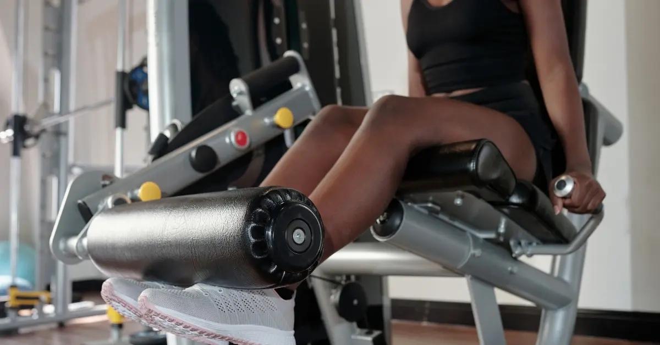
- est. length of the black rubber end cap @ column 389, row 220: 0.3 ft.
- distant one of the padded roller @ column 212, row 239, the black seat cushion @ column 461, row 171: The black seat cushion.
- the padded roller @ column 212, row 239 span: 1.2 ft.
